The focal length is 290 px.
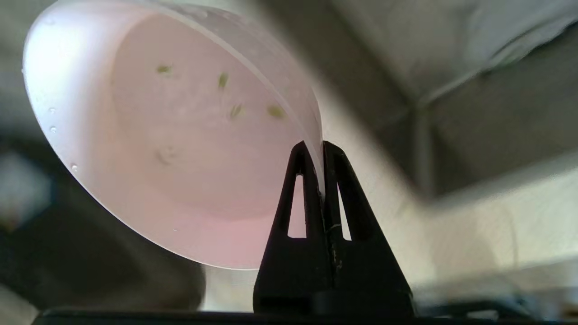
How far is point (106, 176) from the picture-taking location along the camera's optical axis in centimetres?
17.9

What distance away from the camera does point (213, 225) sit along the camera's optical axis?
20.0 centimetres

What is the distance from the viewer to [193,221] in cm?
20.0

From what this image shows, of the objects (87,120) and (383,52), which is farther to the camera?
(383,52)

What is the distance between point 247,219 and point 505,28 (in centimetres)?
38.0

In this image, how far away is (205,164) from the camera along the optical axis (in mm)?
198

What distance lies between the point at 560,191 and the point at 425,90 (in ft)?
0.752

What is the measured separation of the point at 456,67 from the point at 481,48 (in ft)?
0.117

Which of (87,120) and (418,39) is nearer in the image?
(87,120)

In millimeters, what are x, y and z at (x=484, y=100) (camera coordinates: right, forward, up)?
(242, 359, 79)

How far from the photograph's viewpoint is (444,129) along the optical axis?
374mm

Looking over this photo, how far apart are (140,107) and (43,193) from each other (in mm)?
291

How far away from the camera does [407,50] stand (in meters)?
0.404

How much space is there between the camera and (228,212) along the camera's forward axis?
0.661 feet

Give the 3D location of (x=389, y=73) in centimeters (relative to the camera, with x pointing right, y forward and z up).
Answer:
(14.6, 42.6, 13.3)

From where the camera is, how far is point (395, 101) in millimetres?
438

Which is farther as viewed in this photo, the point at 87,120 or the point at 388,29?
the point at 388,29
